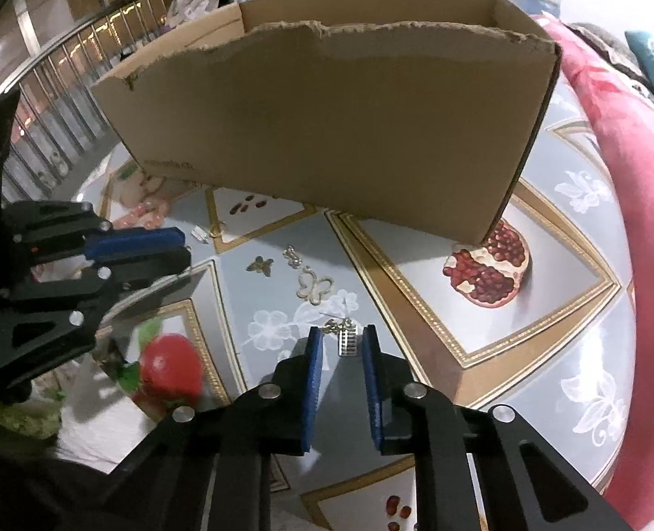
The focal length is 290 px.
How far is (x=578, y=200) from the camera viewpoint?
13.0cm

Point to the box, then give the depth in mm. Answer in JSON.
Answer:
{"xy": [338, 117], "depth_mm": 100}

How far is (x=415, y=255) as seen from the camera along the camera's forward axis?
0.14m

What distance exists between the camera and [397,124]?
9.3cm

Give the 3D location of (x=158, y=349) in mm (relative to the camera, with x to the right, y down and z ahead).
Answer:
(-94, 46, 135)

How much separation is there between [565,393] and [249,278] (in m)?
0.17

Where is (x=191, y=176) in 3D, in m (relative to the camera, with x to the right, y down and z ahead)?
(-0.102, -0.066, 0.190)

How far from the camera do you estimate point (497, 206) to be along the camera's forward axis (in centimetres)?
10.4

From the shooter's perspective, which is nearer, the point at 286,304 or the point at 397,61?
the point at 397,61

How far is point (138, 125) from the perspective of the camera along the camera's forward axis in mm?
152

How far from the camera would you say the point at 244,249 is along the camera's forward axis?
0.515 ft

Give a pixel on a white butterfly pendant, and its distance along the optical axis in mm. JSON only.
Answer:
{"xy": [314, 287], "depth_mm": 138}

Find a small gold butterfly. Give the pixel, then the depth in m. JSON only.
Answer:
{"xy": [259, 266], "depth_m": 0.150}

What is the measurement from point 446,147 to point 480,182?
2.1 cm

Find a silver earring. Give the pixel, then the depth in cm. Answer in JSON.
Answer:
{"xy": [348, 338], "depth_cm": 12.3}

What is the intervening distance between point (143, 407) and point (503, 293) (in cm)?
19.6

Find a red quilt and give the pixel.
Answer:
(641, 221)

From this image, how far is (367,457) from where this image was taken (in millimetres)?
96

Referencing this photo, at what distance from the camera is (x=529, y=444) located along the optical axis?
0.05 m

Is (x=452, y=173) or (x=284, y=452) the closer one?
(x=284, y=452)

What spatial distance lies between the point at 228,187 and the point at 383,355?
0.15 metres

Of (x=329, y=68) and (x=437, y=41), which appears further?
(x=329, y=68)
